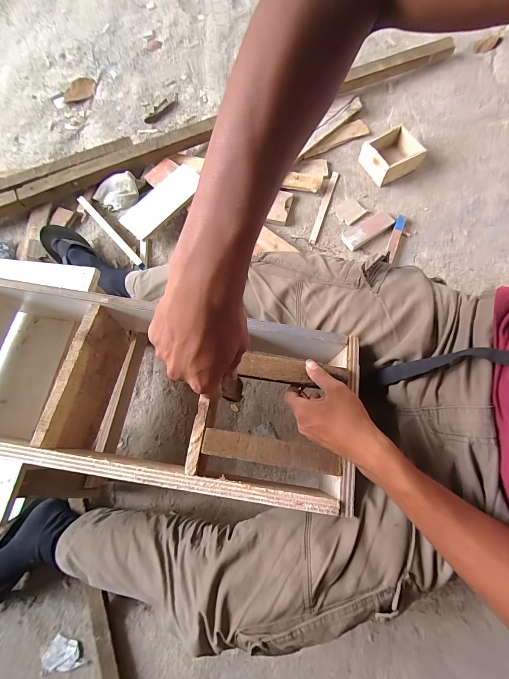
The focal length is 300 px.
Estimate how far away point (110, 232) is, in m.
0.86
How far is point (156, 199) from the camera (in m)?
0.87
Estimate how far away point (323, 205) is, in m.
0.89
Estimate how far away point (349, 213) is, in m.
0.88
